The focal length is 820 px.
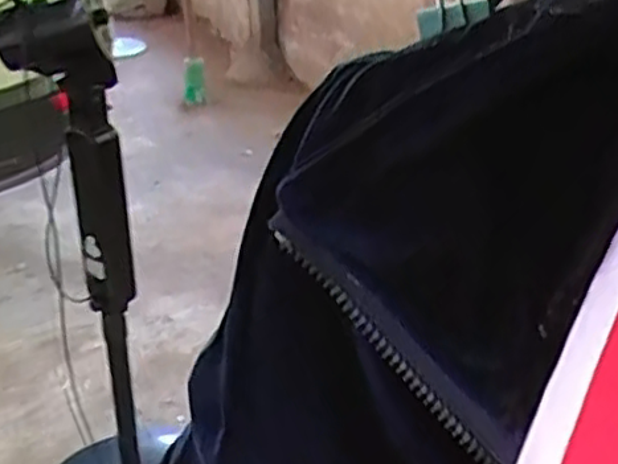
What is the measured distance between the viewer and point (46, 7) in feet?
3.862

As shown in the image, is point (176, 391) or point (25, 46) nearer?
point (25, 46)

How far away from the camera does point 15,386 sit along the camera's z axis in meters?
2.161

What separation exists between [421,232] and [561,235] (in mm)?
30

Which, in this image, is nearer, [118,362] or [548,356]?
[548,356]

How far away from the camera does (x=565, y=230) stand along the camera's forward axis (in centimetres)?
17.6

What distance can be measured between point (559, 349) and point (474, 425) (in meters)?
0.027

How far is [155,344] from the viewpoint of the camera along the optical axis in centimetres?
233.0

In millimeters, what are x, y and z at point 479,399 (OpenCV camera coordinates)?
(38, 38, 183)

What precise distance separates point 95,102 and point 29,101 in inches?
39.54

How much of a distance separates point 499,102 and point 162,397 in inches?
82.25

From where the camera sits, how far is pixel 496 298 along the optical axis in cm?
17.8

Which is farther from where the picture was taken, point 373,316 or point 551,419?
point 373,316

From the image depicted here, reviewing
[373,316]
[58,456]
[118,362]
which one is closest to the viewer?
[373,316]

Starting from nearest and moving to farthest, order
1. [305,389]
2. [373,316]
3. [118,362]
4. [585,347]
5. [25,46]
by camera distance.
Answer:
[585,347]
[373,316]
[305,389]
[25,46]
[118,362]

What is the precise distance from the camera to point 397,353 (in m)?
0.193

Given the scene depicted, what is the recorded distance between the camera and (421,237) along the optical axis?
0.182 meters

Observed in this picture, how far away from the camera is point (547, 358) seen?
173mm

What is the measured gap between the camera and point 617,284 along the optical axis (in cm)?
16.7

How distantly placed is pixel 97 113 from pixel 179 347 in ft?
3.916

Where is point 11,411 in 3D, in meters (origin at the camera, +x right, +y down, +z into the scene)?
(-0.744, 0.450, 2.082)

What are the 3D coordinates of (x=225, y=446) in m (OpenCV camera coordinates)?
(-0.026, 0.067, 0.257)
